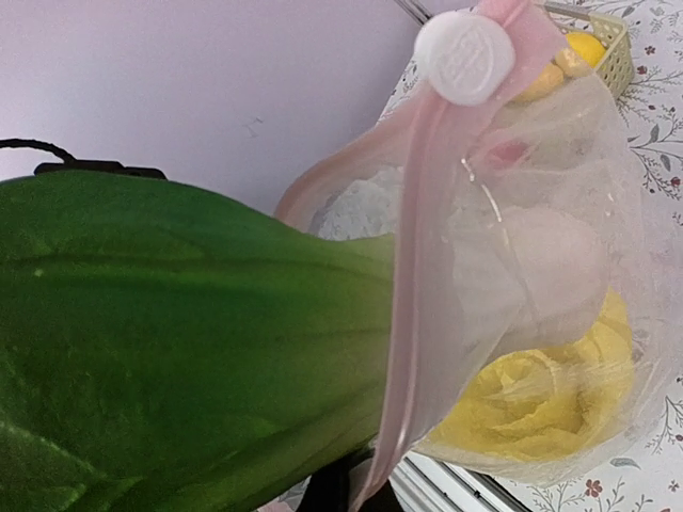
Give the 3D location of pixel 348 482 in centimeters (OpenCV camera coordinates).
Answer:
(0.1, 4.8, 6.7)

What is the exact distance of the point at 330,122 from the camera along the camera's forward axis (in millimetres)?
726

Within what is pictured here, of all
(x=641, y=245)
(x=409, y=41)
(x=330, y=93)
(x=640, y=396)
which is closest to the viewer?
(x=640, y=396)

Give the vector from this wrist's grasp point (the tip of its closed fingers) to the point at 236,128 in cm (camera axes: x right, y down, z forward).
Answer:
(-20.1, -28.6, 53.8)

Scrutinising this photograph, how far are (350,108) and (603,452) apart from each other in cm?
73.8

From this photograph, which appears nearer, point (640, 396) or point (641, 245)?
point (640, 396)

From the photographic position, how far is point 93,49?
444 mm

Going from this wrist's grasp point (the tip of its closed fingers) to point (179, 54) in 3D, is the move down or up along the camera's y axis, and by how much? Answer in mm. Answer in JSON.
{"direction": "up", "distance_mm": 403}

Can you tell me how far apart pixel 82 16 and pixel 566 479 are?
2.996 feet

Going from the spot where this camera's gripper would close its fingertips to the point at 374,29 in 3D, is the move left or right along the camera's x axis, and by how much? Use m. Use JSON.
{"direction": "right", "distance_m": 0.067}

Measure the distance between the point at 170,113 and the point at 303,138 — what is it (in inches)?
10.61

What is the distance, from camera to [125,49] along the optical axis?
475 mm

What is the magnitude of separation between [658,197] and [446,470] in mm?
383

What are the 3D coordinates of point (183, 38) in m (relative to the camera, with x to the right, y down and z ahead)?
(-0.283, -0.380, 0.522)

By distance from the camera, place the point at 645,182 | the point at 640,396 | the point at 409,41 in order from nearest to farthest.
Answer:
1. the point at 640,396
2. the point at 645,182
3. the point at 409,41

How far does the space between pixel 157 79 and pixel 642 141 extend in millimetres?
722

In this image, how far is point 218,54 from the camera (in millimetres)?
565

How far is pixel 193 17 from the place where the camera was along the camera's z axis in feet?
1.70

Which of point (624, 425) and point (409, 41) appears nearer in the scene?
point (624, 425)

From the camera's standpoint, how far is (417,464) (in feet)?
1.28

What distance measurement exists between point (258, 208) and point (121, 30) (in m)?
0.44

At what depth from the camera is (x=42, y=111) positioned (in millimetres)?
430

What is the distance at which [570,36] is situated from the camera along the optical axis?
0.35 m

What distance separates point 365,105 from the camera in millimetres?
756

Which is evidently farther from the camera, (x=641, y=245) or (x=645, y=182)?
(x=645, y=182)

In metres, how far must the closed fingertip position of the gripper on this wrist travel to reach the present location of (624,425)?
0.30

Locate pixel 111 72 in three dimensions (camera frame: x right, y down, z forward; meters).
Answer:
(-0.393, -0.309, 0.477)
